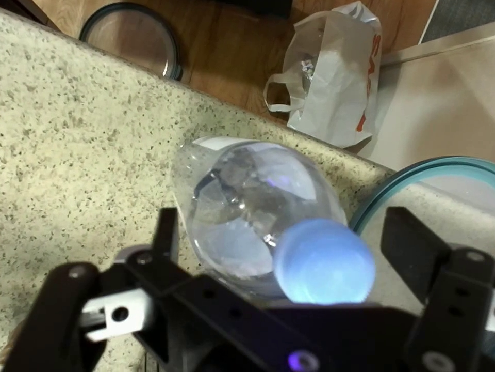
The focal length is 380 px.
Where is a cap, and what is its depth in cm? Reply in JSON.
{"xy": [325, 261], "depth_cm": 12.5}
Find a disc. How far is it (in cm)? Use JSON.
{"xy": [458, 168], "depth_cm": 40.4}
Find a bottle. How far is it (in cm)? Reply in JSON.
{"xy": [236, 206], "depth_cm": 17.6}
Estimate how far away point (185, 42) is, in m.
1.139
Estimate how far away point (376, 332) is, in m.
0.088
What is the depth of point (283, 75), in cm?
109.8
